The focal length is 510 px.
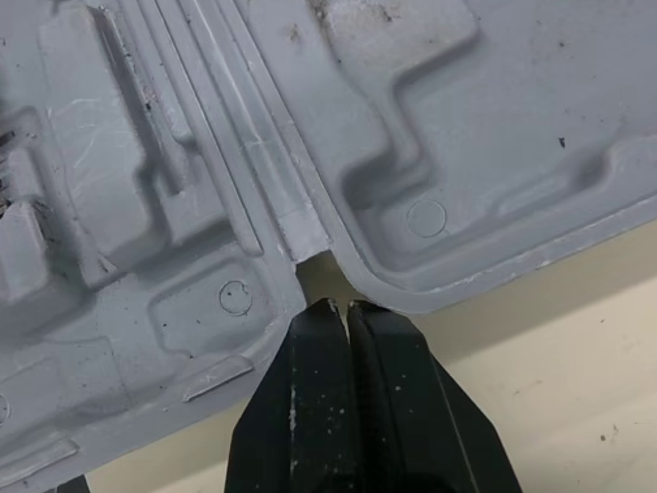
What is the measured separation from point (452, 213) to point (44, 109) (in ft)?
0.36

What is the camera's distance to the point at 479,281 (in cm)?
9.4

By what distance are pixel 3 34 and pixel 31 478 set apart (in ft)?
0.39

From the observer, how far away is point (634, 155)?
9.3cm

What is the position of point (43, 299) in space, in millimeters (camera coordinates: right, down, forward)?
(-68, 13, 118)

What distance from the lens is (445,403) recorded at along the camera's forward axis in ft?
0.21

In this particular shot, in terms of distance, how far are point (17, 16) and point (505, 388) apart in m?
0.16

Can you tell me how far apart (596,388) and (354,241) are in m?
0.06

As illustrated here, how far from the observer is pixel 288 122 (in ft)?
0.35

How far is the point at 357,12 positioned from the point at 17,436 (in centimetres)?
13.0

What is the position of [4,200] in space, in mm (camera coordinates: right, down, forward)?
(-82, -12, 125)

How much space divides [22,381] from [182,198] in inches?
2.47

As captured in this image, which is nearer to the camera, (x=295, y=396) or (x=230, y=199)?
(x=295, y=396)

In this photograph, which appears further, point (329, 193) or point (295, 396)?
point (329, 193)

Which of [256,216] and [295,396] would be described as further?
[256,216]

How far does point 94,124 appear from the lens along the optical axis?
0.12 metres

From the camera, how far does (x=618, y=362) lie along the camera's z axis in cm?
10.6

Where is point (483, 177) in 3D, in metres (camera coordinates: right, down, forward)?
(0.033, -0.014, 0.110)

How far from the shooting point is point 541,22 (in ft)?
0.38

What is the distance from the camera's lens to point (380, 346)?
7.5 cm

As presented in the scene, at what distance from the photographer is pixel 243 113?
0.355 feet
